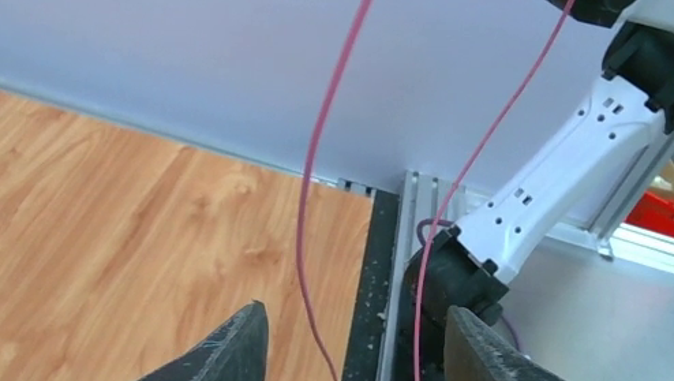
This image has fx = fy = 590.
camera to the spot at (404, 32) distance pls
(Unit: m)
Roughly 0.750 m.
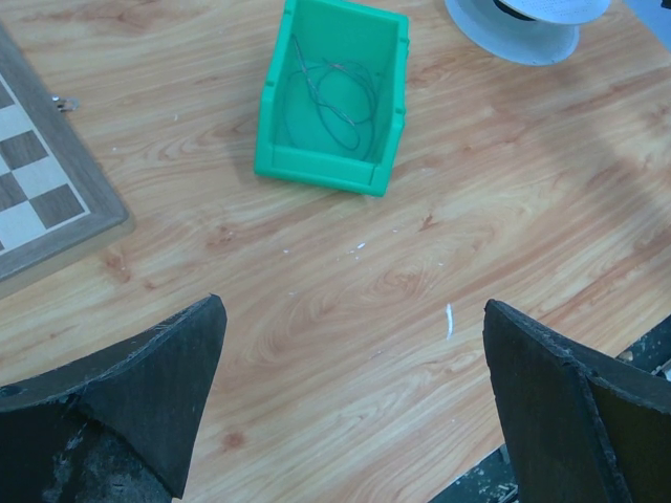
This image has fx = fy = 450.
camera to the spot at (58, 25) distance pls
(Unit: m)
Roughly 0.468 m.
